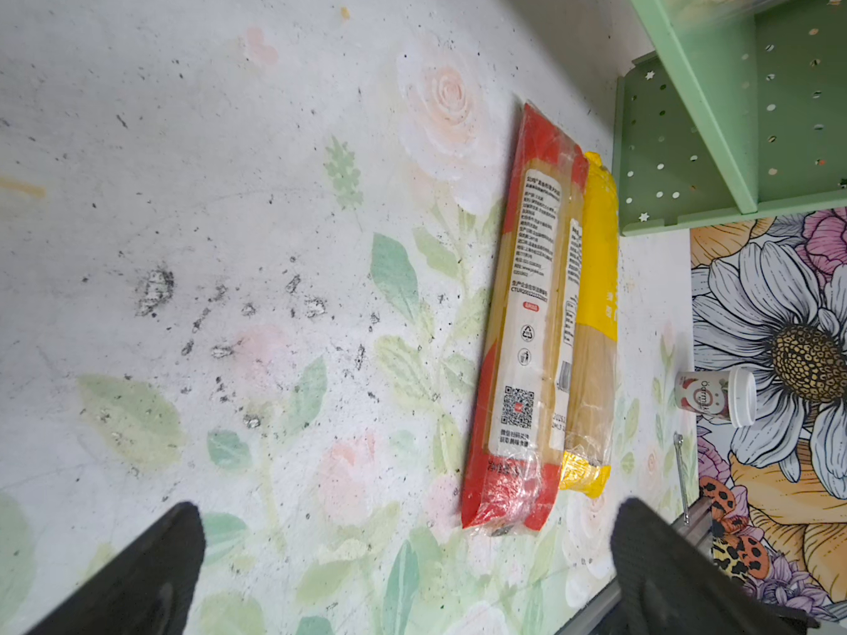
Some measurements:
[request] I want to know how far the red-ended pasta bag at (515, 451) is from the camera. Round it. Tell me briefly.
[reply] 27 centimeters, roughly.
[request] Right or left: which way to slide the gripper toward the red-ended pasta bag at (515, 451)? Tell me briefly.
[reply] Pretty sure it's right.
